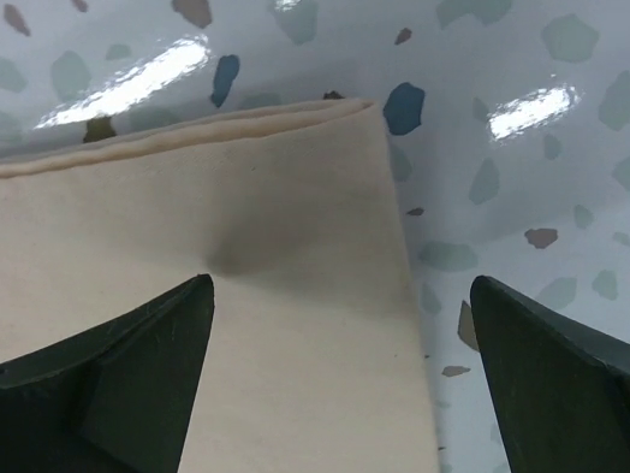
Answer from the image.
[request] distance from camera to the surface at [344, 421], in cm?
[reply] Maybe 21.4 cm.
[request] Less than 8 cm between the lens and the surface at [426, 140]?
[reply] No
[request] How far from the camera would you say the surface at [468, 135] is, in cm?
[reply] Depth: 14.2 cm.
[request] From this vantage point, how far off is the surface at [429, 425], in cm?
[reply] Roughly 21.1 cm.
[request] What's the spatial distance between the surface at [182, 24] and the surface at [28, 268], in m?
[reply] approx 0.113 m
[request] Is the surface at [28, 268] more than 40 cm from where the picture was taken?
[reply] No
